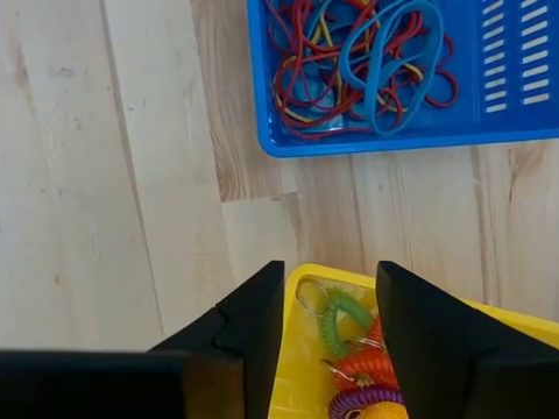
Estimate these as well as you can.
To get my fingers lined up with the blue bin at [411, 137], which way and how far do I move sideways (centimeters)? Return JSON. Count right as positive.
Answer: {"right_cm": 4.2}
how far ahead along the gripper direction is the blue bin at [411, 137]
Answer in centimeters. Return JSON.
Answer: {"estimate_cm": 7.6}
